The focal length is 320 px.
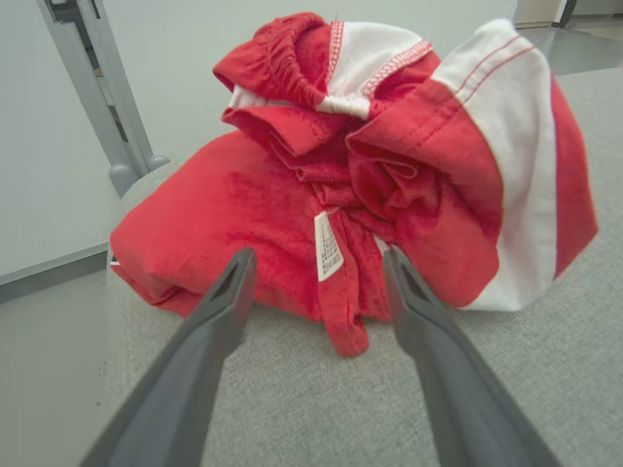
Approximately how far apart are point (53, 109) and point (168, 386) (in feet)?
2.057

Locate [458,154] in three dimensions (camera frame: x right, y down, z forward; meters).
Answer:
(0.060, -0.033, 0.131)

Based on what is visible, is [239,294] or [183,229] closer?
[239,294]

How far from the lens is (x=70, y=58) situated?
0.474m

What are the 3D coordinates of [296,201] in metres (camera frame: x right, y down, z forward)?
(-0.008, -0.016, 0.158)

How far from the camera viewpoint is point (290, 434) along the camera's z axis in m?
0.150

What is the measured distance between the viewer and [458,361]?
7.0cm

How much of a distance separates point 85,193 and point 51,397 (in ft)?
1.167

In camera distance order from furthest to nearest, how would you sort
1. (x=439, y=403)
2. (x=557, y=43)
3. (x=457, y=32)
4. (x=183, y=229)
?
(x=557, y=43)
(x=457, y=32)
(x=183, y=229)
(x=439, y=403)

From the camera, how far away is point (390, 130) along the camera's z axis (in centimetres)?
12.9

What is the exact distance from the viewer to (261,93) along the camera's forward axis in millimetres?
148

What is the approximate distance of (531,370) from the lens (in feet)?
0.531

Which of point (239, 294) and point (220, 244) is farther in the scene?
point (220, 244)

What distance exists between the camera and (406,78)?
14.5 cm

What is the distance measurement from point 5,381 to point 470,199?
0.756 m

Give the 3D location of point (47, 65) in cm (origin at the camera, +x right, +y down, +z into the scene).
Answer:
(-40.2, -25.6, 46.4)

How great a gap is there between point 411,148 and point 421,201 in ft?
0.109

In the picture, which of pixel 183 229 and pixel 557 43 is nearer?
pixel 183 229

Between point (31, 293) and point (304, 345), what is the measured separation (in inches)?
30.77

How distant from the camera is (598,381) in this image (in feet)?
0.514

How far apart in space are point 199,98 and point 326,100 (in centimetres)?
54.0

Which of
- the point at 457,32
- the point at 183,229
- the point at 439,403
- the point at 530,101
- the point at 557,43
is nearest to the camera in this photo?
the point at 439,403

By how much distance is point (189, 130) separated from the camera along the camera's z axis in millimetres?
616
